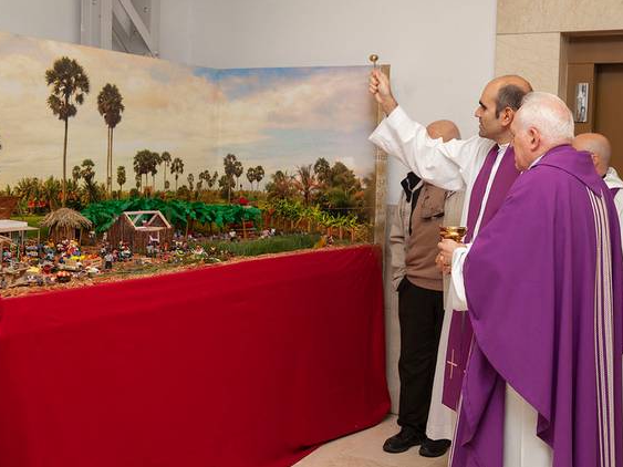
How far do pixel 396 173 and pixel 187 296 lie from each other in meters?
2.15

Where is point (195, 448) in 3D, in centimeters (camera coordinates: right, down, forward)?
(-53, 98, 392)

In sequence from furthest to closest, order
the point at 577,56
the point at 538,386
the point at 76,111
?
the point at 577,56 → the point at 76,111 → the point at 538,386

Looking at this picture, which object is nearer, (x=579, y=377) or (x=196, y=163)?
(x=579, y=377)

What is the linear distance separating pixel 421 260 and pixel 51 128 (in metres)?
2.10

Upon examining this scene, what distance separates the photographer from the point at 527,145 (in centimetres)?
295

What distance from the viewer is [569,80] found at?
5.17 m

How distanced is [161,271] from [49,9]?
6.35 ft

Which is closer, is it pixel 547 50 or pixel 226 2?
pixel 547 50

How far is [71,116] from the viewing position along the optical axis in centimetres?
435

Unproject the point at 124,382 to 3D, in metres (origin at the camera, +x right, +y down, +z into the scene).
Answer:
(-0.76, 0.61, 3.49)

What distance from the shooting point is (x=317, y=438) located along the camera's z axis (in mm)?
4845

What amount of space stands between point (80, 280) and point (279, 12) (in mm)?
2968

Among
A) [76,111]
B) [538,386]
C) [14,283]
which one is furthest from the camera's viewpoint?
[76,111]

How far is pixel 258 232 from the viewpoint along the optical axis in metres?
5.16

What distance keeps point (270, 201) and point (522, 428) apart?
8.79 ft

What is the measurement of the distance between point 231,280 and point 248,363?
17.5 inches

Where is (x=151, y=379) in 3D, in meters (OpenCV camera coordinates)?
(-0.68, 0.62, 3.63)

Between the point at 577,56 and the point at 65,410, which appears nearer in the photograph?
the point at 65,410

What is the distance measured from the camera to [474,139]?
389 cm

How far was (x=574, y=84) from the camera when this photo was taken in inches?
203

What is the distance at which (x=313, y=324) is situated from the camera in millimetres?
4774

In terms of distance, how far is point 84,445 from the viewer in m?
3.31
